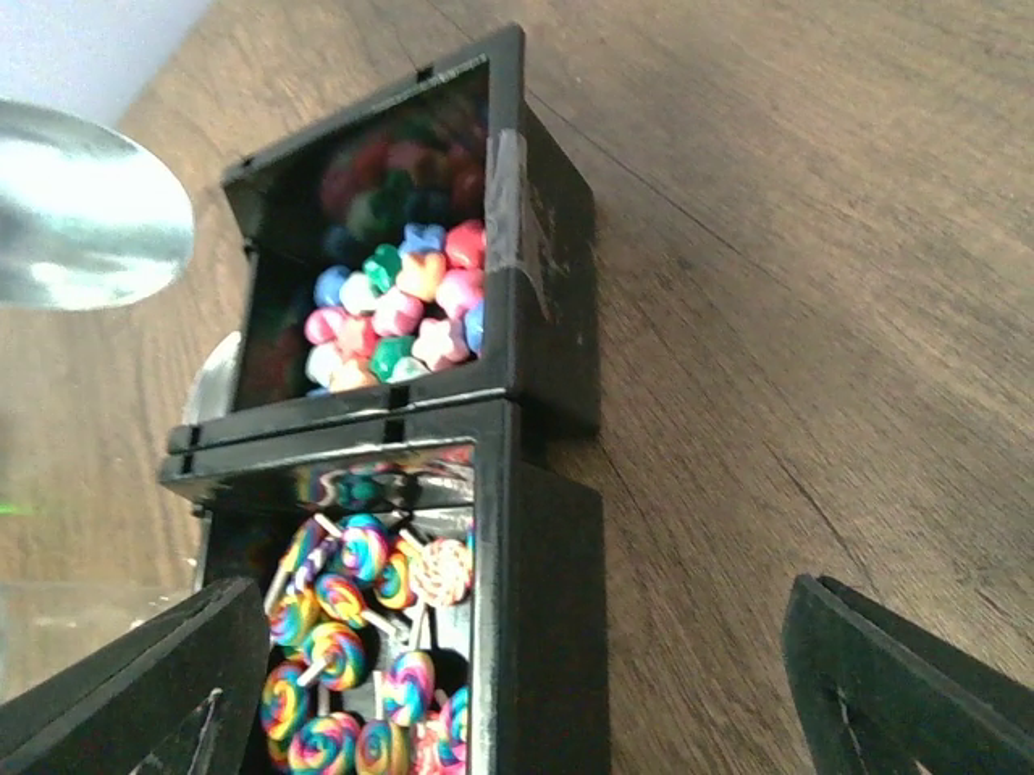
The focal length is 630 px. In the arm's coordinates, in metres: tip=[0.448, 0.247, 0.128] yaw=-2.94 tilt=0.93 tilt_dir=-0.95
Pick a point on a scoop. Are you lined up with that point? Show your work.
Scoop: at (94, 213)
Spot straight below the gripper: (701, 630)
Gap right in the picture ≈ -0.130 m
Gap up in the picture ≈ 0.109 m
Picture right, in the arm's axes = (cos(yaw), sin(yaw)) = (cos(-2.94), sin(-2.94)) = (-0.980, -0.200)
Picture up, in the arm's axes = (-sin(yaw), cos(yaw)) = (0.200, -0.980)
Move = gap right · picture right + gap up · picture up = -0.130 · (-0.980, -0.200) + 0.109 · (0.200, -0.980) = (0.149, -0.081) m
Goal = tip + move = (0.448, 0.247) + (0.149, -0.081) = (0.597, 0.166) m
Length of the move = √(0.149² + (-0.081)²) = 0.170 m
Lined up (within 0.02 m)? 0.170 ≥ 0.02, so no
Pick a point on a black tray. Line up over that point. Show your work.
Black tray: at (551, 238)
Spot straight below the gripper: (701, 630)
Gap right in the picture ≈ -0.026 m
Gap up in the picture ≈ 0.119 m
Picture right, in the arm's axes = (cos(yaw), sin(yaw)) = (cos(-2.94), sin(-2.94)) = (-0.980, -0.200)
Picture up, in the arm's axes = (-sin(yaw), cos(yaw)) = (0.200, -0.980)
Move = gap right · picture right + gap up · picture up = -0.026 · (-0.980, -0.200) + 0.119 · (0.200, -0.980) = (0.049, -0.111) m
Goal = tip + move = (0.448, 0.247) + (0.049, -0.111) = (0.497, 0.136) m
Length of the move = √(0.049² + (-0.111)²) = 0.121 m
Lined up before the move (within 0.02 m)? 0.121 ≥ 0.02, so no
